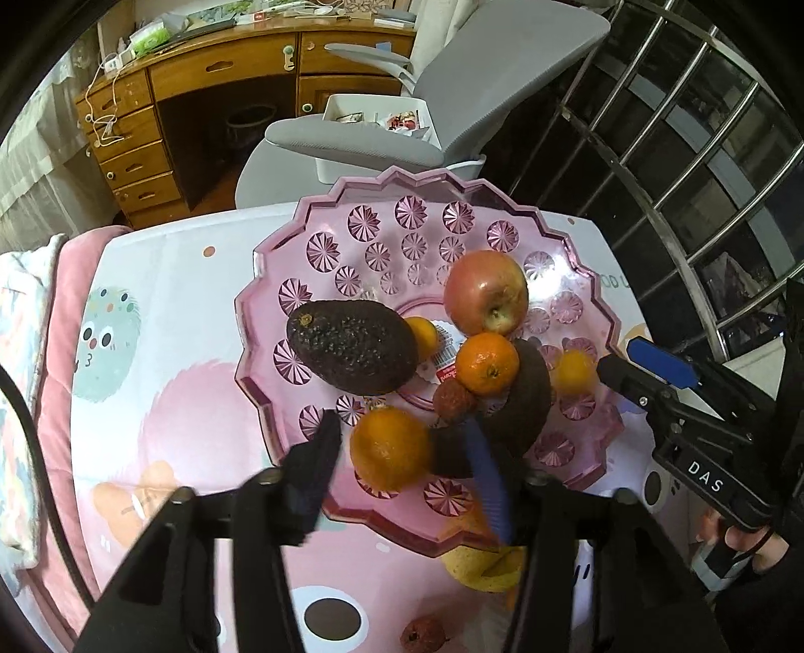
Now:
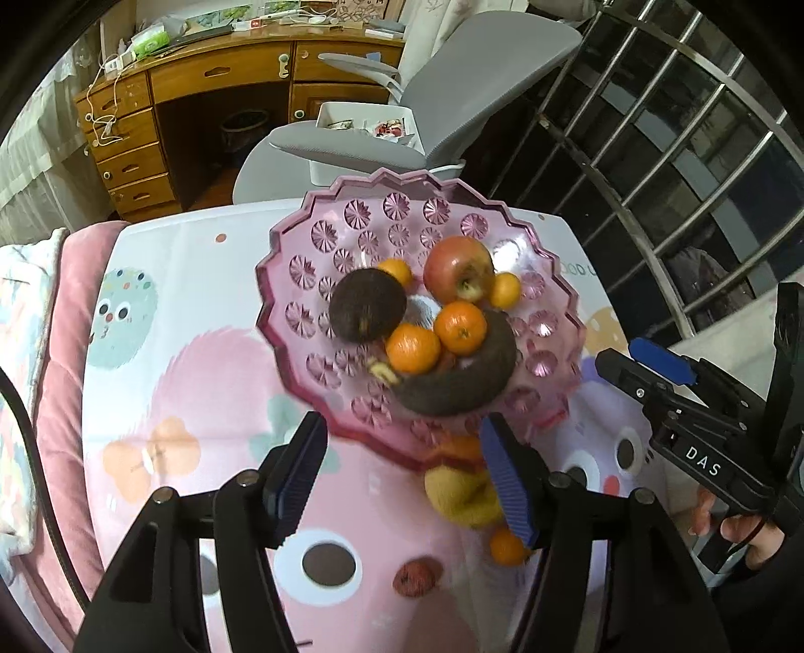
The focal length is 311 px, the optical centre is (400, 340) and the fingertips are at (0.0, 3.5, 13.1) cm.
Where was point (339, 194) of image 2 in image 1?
[341, 200]
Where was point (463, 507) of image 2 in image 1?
[481, 577]
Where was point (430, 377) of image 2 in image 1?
[450, 429]
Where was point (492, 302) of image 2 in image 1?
[524, 330]
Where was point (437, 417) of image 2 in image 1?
[458, 477]
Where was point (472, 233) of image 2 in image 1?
[500, 244]
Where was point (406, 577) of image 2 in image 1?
[415, 635]
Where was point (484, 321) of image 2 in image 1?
[516, 356]
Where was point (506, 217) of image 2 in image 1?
[540, 225]
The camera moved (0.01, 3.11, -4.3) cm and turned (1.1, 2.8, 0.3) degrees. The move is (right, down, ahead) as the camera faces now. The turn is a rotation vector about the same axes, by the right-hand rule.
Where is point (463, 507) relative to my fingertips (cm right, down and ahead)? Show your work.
Match in image 1: (481, 577)
Lens distortion: too large to triangulate
Depth by eye ≈ 18.4 cm
Right of the camera ≈ 4.2 cm
Down from the camera ≈ 11.2 cm
From the fingertips = (right, down, depth) - fingertips = (4.2, 11.2, 18.4) - (0.0, 3.5, 13.1) = (4.2, 7.7, 5.3) cm
Would the fingertips close on that exact spot? no
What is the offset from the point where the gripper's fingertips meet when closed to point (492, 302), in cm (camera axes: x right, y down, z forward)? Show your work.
Match in image 1: (524, 330)
Lens distortion: small
Without the rotation = (524, 330) rotated by (-1.1, -2.8, -0.3) degrees = (507, 336)
Shift in y = 336 - 302 = 34 px
Pixels from centre = 336 - 340 = -4 px
Depth = (focal length × move down - pixels from centre × move ahead) / shift = (311 × 3.11 - (-4) × (-4.3)) / 34 = (967.21 - 17.2) / 34 = 950.01 / 34 = 27.9 cm
Right of the camera ≈ 8.6 cm
Down from the camera ≈ -3.6 cm
From the fingertips = (right, down, depth) - fingertips = (8.6, -3.6, 27.9) - (0.0, 3.5, 13.1) = (8.6, -7.1, 14.8) cm
Would the fingertips close on that exact spot? no
